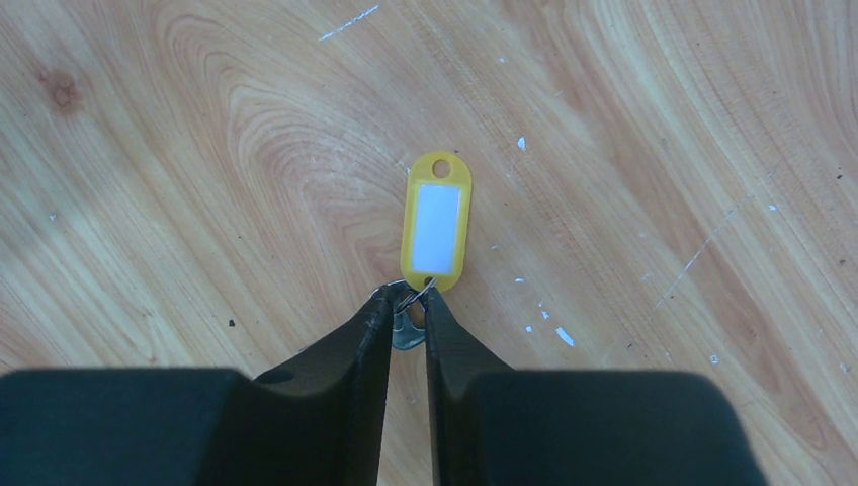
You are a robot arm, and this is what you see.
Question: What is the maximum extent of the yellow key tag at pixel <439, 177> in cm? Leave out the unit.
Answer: 4.4

